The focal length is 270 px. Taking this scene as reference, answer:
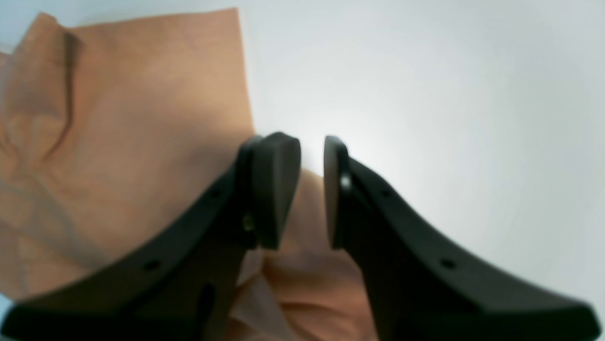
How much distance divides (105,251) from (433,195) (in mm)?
192

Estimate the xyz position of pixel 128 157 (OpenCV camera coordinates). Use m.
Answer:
(-0.094, -0.007, 0.145)

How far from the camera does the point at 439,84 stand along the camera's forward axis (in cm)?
16.1

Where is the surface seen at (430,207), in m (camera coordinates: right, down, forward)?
(0.079, 0.023, 0.166)

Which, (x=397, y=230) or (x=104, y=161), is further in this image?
(x=104, y=161)

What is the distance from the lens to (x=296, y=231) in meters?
0.14

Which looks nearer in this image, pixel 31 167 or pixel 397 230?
pixel 397 230

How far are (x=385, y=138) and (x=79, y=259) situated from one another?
18.8cm

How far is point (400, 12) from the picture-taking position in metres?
0.16

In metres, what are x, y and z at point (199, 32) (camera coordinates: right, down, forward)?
(-0.061, -0.082, 0.158)

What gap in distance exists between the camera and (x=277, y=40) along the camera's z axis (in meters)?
0.16

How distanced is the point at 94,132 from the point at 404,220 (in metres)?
0.16

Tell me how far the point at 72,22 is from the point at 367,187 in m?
0.20

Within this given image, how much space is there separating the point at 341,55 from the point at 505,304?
0.483 ft

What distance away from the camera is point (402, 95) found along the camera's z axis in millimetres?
161

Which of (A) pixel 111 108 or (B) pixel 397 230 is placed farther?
(A) pixel 111 108

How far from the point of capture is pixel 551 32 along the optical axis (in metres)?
0.16

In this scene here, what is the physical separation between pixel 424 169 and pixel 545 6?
12.4 cm

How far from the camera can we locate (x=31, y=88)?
0.457 feet

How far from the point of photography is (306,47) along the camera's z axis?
15.9cm

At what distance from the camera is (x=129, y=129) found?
14.5cm
